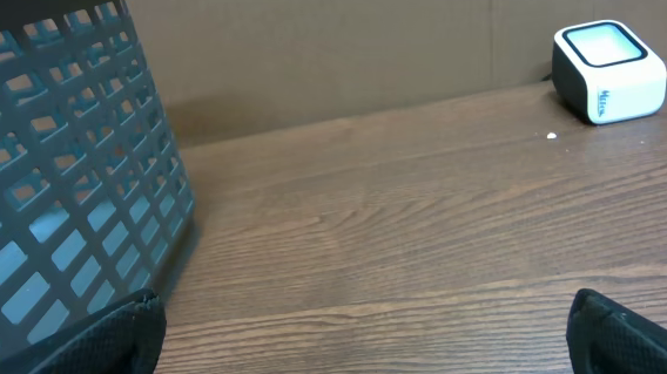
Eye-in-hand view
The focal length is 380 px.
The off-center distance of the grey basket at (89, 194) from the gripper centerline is one hundred seventy-nine millimetres to the left.
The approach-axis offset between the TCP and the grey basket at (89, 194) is one hundred forty-eight millimetres.
